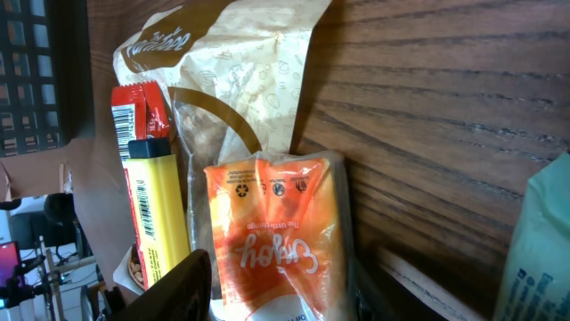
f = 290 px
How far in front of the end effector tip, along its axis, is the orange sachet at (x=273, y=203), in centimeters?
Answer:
1.3 centimeters
